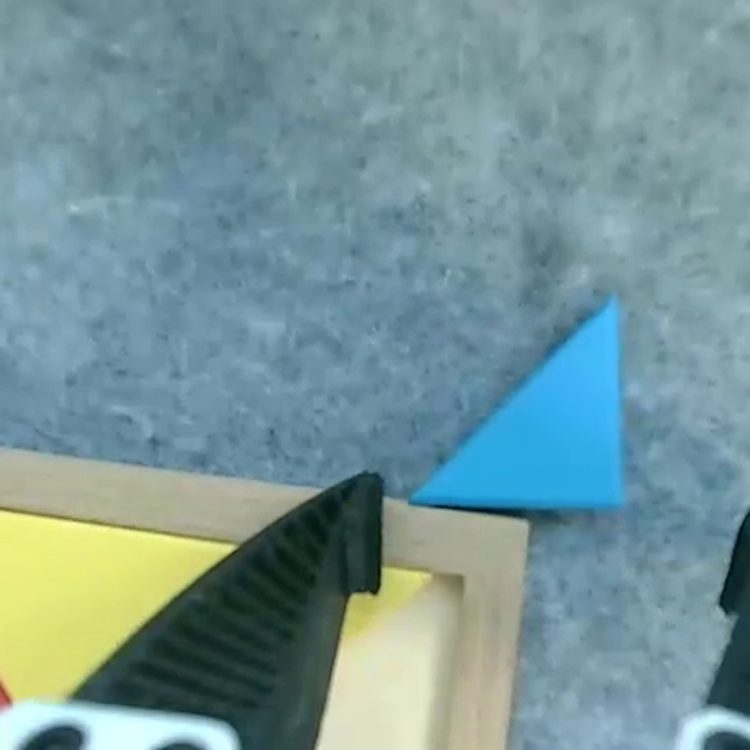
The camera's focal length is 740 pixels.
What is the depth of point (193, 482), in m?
0.129
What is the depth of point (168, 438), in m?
0.135
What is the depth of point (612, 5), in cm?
13.3
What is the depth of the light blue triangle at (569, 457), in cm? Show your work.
Physical span ≈ 2.3 cm
Endpoints: (511, 397), (616, 505)
Apparent span = sqrt((616 - 511)^2 + (505 - 397)^2) = 151 px
Distance from the camera = focal length * physical span / apparent span = 740 * 2.3 / 151 = 11.3 cm
